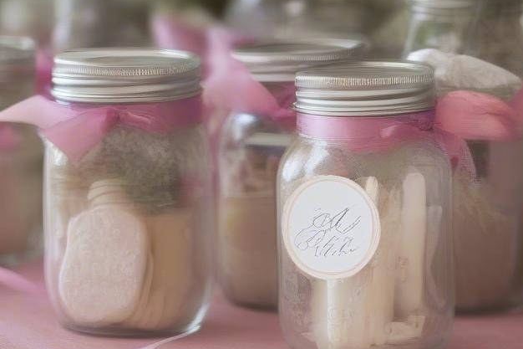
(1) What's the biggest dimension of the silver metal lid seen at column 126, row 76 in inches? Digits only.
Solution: 3.0
